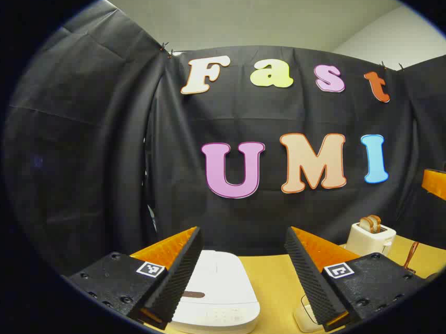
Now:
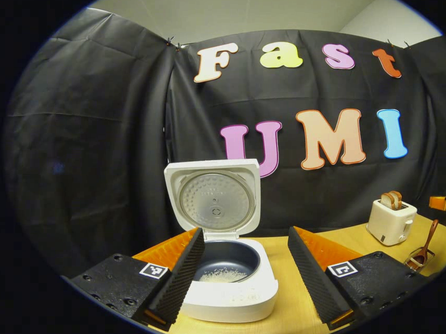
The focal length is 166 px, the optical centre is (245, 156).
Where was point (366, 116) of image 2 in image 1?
[350, 141]
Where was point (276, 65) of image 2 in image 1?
[266, 84]
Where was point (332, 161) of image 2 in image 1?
[313, 186]
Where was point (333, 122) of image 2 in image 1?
[317, 146]
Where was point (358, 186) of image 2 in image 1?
[337, 210]
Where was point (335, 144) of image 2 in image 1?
[316, 169]
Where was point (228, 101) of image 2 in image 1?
[213, 117]
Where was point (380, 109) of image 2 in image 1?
[365, 134]
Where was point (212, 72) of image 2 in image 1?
[201, 85]
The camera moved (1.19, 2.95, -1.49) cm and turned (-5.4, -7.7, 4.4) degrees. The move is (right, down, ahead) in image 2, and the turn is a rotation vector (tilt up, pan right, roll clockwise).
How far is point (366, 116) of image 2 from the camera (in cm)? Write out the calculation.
Match in image 1: (350, 141)
Lens distortion: too large to triangulate
Estimated depth ≈ 62.8 cm
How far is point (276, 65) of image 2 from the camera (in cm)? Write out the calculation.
Match in image 1: (266, 84)
Lens distortion: too large to triangulate
Estimated depth ≈ 72.7 cm
